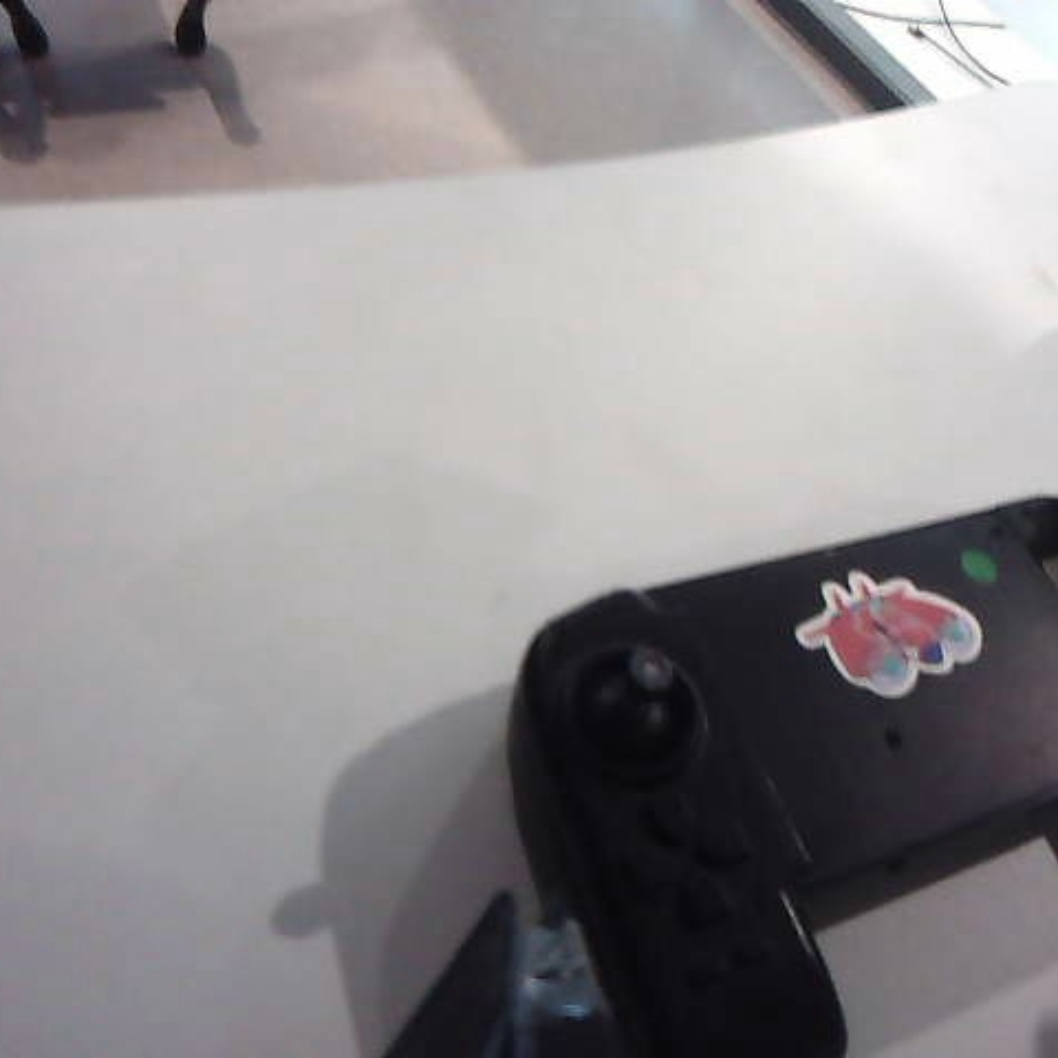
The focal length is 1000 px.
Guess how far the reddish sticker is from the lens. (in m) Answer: 0.256 meters
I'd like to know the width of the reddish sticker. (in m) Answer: 0.036 meters
